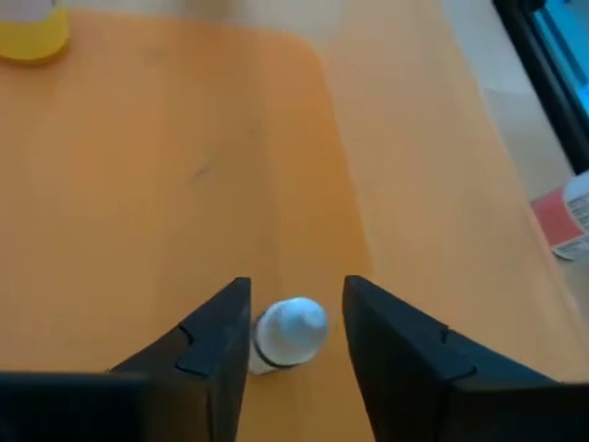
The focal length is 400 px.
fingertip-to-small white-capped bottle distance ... 1.1 cm
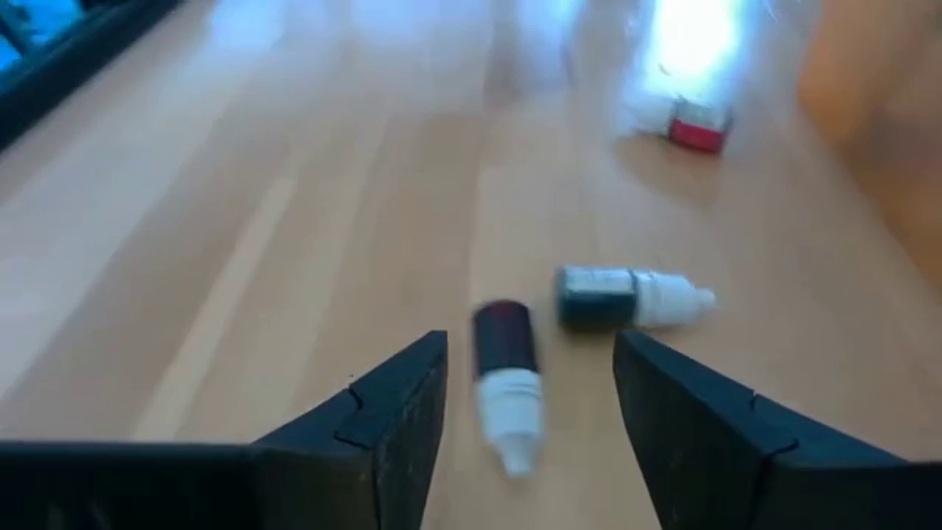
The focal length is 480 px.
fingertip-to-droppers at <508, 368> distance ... 1.9 cm
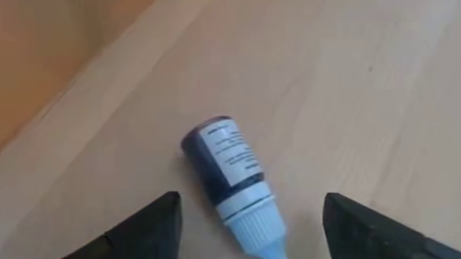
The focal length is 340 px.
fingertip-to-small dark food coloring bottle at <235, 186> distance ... 1.7 cm
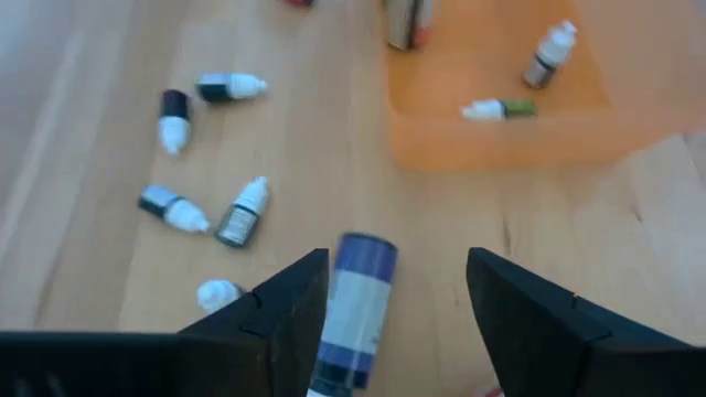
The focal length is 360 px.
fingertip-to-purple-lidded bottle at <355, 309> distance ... 7.7 cm
